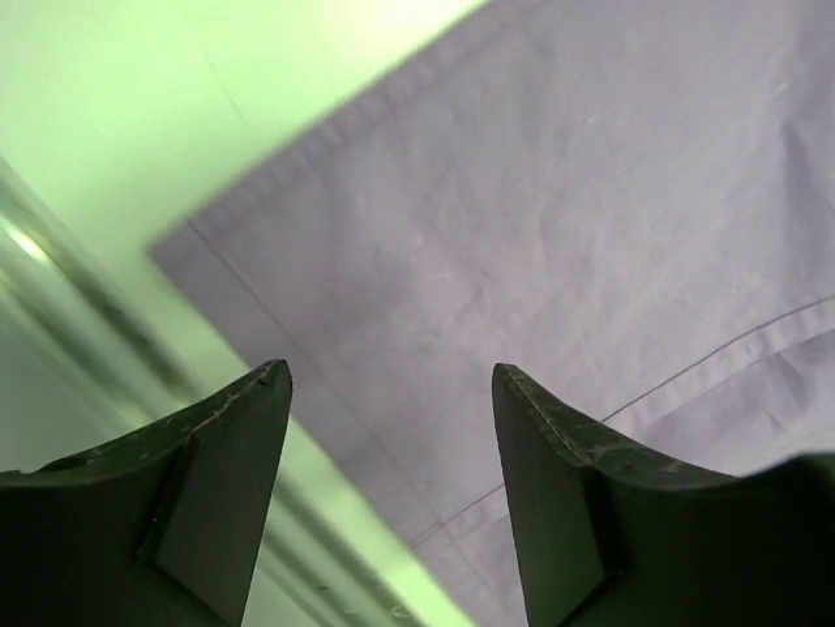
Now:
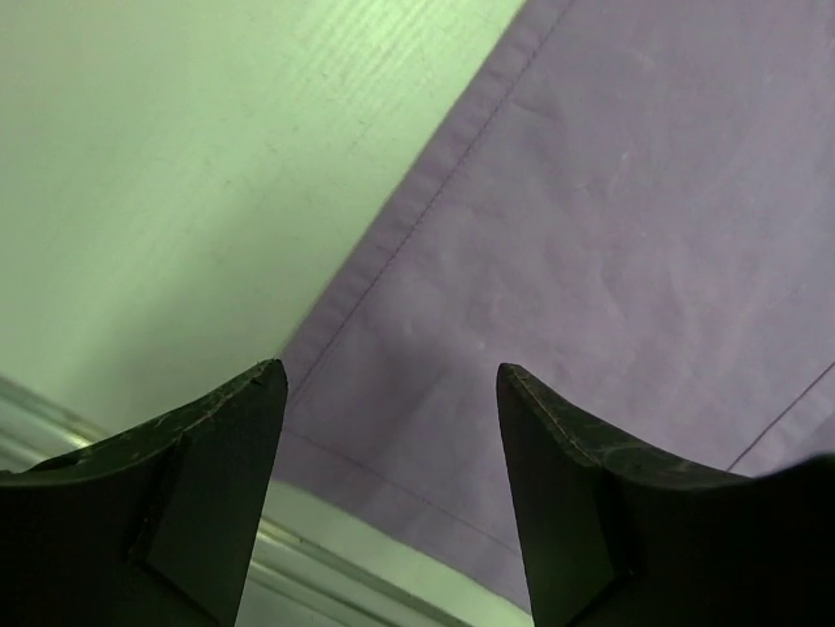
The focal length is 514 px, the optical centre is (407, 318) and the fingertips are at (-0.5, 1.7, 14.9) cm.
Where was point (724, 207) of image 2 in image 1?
[653, 199]
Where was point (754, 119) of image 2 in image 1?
[696, 135]
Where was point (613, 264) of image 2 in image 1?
[553, 211]
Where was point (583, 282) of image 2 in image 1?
[523, 218]
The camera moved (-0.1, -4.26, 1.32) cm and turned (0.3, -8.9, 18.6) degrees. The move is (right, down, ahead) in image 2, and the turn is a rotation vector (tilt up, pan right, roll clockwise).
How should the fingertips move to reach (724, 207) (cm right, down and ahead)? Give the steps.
Same point in image 1: (653, 199)
Lens distortion: small
Corrected for the turn = (653, 199) rotated by (-0.3, 8.9, -18.6) degrees = (701, 100)
Shift in y = 100 - 207 = -107 px
Pixels from centre = 100 - 318 = -218 px
Depth = (focal length * move down - pixels from centre * move ahead) / shift = (514 * (-4.26) - (-218) * 1.32) / (-107) = (-2189.64 - (-287.76)) / (-107) = -1901.88 / (-107) = 17.8 cm
Right of the camera = (x - centre x) * depth / focal length = (724 - 407) * 17.8 / 514 = 11.0 cm
Down from the camera = (y - centre y) * depth / focal length = (207 - 318) * 17.8 / 514 = -3.8 cm
From the fingertips = (right, down, depth) - fingertips = (11.0, -3.8, 17.8) - (-0.5, 1.7, 14.9) = (11.5, -5.5, 2.9) cm
Between the fingers? no
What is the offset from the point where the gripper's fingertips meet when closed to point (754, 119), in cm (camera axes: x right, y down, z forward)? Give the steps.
Same point in image 1: (696, 135)
Lens distortion: small
Corrected for the turn = (696, 135) rotated by (-0.3, 8.9, -18.6) degrees = (725, 16)
Shift in y = 16 - 119 = -103 px
Pixels from centre = 16 - 318 = -302 px
Depth = (focal length * move down - pixels from centre * move ahead) / shift = (514 * (-4.26) - (-302) * 1.32) / (-103) = (-2189.64 - (-398.64)) / (-103) = -1791 / (-103) = 17.4 cm
Right of the camera ≈ 11.9 cm
Down from the camera ≈ -6.8 cm
From the fingertips = (right, down, depth) - fingertips = (11.9, -6.8, 17.4) - (-0.5, 1.7, 14.9) = (12.4, -8.5, 2.5) cm
Between the fingers? no
